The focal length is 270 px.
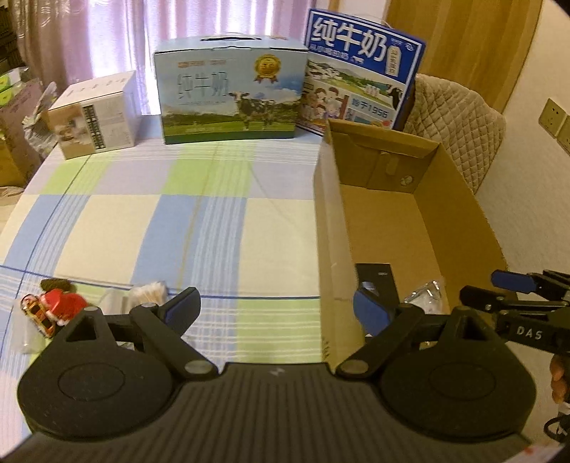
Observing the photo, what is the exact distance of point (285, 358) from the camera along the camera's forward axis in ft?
0.906

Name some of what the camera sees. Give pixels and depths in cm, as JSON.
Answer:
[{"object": "desk", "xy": [143, 221], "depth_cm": 37.4}, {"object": "small red toy", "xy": [59, 308], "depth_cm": 21.1}]

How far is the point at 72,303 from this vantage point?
235 mm

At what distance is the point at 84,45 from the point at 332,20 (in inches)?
55.57

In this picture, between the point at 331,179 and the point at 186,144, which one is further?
the point at 186,144

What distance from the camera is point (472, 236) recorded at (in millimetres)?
298

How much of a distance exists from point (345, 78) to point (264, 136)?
206 mm

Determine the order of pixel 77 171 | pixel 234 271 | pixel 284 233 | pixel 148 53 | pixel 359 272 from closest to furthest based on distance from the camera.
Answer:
pixel 359 272
pixel 234 271
pixel 284 233
pixel 77 171
pixel 148 53

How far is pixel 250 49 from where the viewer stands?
1.236 feet

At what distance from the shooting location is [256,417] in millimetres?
44

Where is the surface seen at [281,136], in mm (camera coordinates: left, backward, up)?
(-9, -538, 188)

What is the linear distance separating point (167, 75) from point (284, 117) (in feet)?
0.793

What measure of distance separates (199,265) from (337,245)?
185mm

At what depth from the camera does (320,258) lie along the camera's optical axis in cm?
34.6

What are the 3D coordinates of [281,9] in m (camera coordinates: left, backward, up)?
(-0.020, -0.959, 1.042)

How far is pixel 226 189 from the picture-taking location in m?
0.434

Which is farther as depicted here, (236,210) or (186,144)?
(186,144)

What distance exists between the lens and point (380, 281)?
0.985 ft
